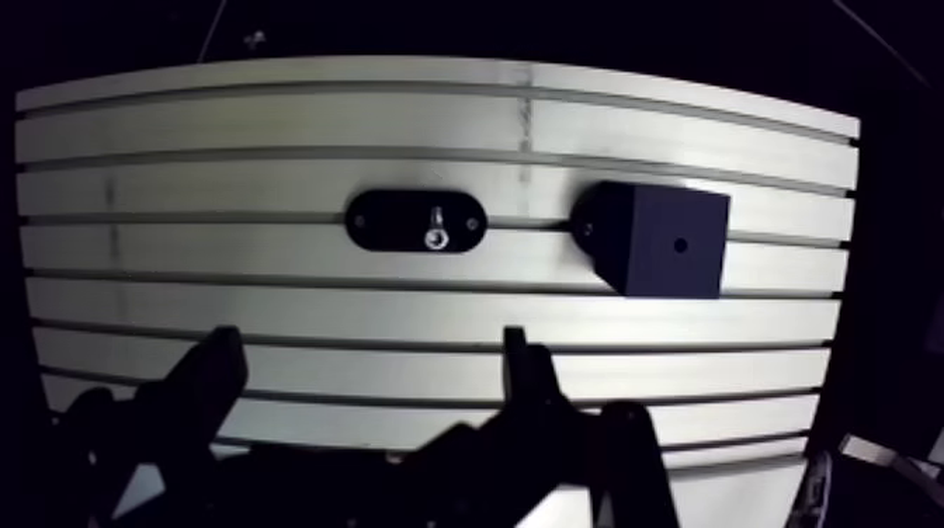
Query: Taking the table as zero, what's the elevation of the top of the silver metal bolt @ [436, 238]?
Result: about 1.8 cm
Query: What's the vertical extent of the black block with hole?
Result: about 7.1 cm
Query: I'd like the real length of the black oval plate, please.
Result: about 10.4 cm
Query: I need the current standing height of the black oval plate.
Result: about 1.8 cm
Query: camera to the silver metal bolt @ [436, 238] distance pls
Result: about 38.9 cm
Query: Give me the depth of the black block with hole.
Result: about 34.1 cm
